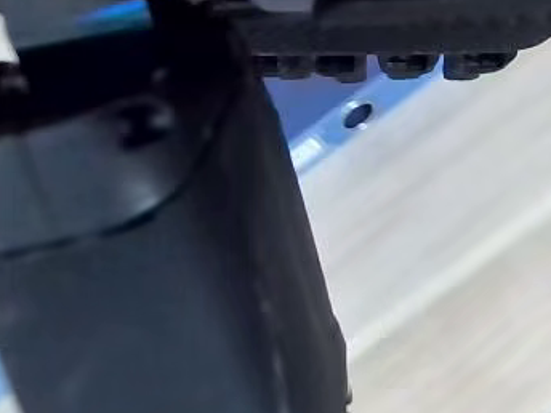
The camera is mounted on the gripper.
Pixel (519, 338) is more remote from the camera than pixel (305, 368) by 0.530 meters.
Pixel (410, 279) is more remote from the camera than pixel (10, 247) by 0.215 meters.
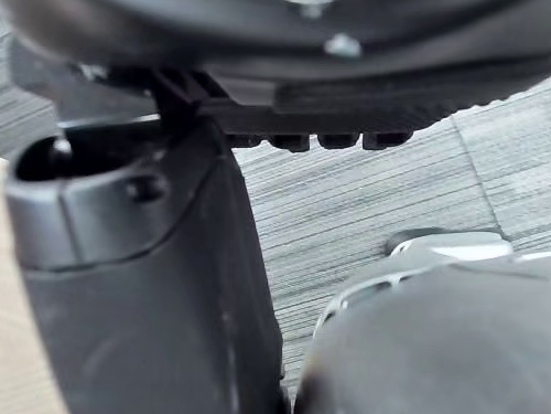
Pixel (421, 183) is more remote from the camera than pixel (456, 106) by 0.509 meters.
